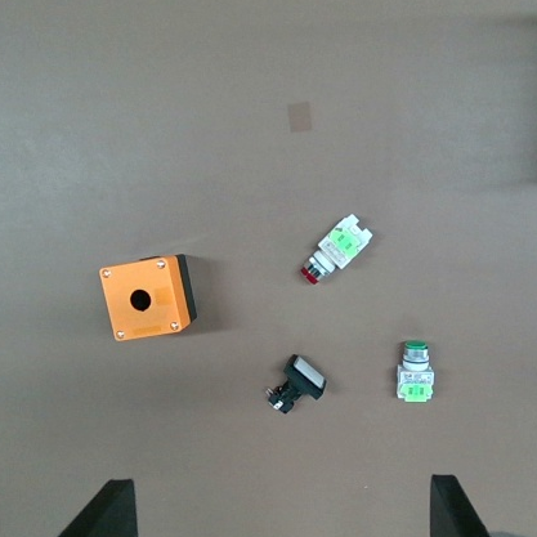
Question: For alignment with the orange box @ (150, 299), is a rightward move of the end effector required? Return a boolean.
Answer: False

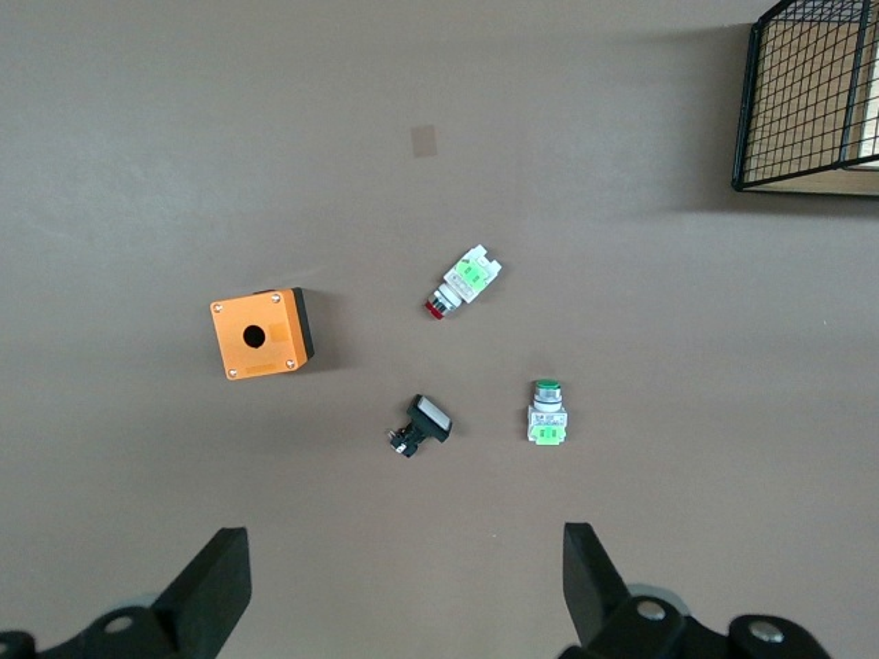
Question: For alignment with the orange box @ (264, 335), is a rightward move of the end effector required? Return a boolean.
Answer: False

